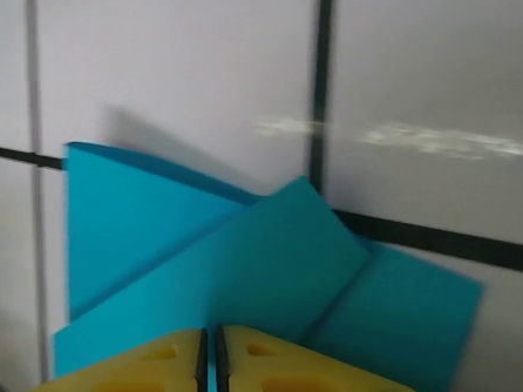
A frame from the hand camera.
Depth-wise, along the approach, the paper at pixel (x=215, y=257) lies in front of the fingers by 0.2 inches.
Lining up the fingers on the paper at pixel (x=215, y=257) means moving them 0.0 inches to the right and 0.7 inches up.
